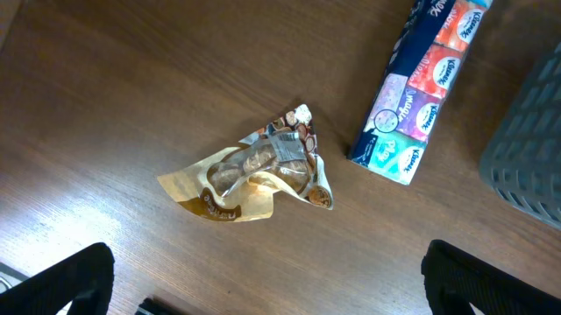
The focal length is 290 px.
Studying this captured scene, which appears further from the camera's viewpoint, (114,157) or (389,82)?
(114,157)

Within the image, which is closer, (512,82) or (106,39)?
(512,82)

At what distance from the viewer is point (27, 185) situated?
0.420m

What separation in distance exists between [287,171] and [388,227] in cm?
16.5

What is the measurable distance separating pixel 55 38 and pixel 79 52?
41mm

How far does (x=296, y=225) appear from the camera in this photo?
1.300 feet

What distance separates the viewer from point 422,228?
1.263 feet

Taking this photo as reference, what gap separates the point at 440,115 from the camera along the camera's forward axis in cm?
37.6

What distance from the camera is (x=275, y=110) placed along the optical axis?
1.277ft

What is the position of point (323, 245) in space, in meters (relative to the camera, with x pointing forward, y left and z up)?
(0.395, -0.058, -0.122)

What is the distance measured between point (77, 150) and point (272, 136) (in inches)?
11.34

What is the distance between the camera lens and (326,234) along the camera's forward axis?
394 mm

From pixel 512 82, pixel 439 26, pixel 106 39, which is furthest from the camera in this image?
pixel 106 39

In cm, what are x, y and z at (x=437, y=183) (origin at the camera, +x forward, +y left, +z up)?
(38.0, -21.1, -3.4)

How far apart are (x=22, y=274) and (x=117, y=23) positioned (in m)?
0.405

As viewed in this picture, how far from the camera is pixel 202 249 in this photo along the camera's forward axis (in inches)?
16.04

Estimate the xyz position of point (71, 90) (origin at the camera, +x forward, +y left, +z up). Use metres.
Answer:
(0.408, 0.303, 0.098)

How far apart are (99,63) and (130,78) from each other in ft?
0.166

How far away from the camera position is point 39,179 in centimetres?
41.8

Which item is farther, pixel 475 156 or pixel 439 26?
pixel 475 156

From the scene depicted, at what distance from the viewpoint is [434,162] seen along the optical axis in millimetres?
379

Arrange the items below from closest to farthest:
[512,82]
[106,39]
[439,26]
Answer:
[439,26]
[512,82]
[106,39]

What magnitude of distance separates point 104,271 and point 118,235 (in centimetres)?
38.5
